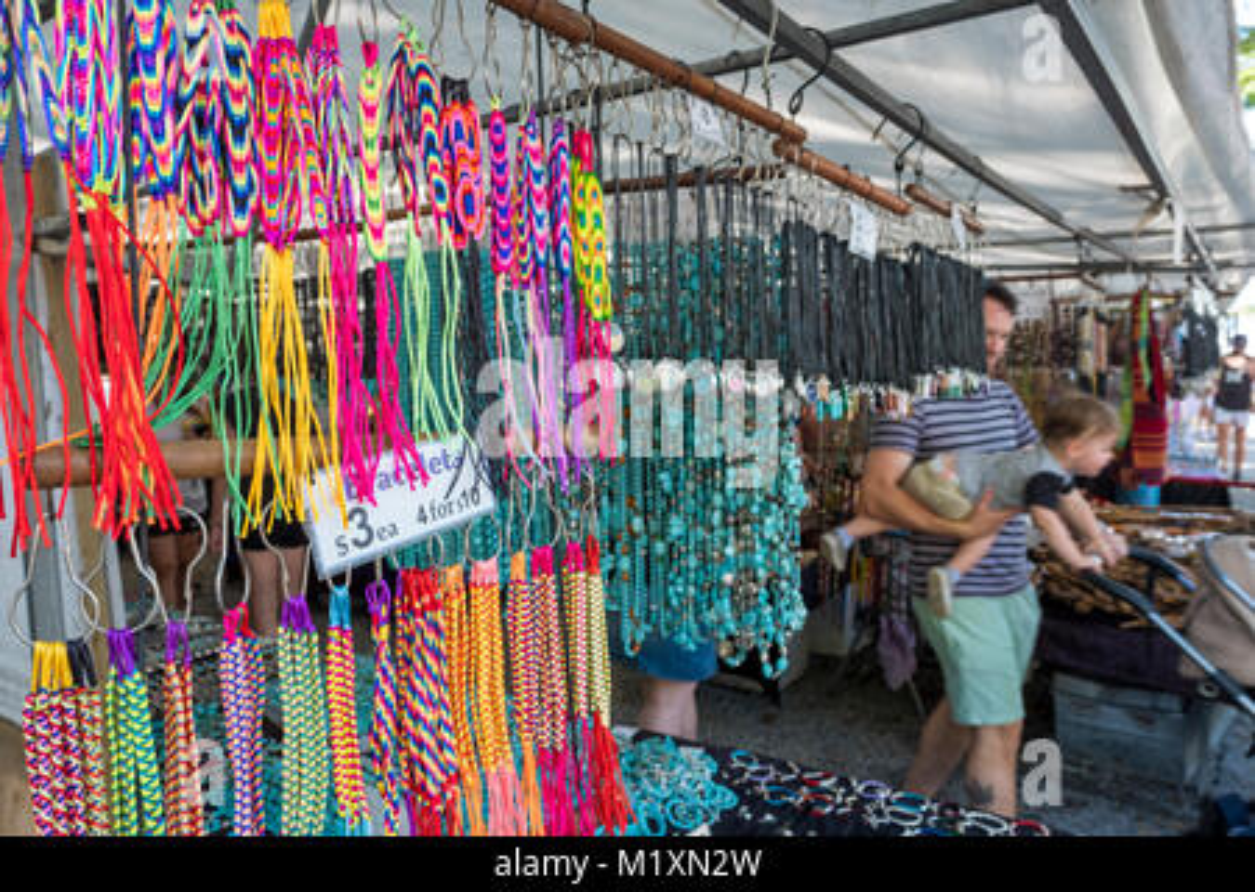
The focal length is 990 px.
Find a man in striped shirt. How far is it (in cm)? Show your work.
Pixel: (985, 589)
Edge pixels: (980, 806), (985, 288)
Span in the image = √((985 − 980)² + (806 − 288)²) = 518 px
True span ≈ 168.0 cm
Depth = focal length × true span / span in the image = 990 × 168.0 / 518 = 321.1 cm
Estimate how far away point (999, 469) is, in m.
3.24
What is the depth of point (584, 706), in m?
1.68
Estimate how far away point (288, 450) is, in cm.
127.5
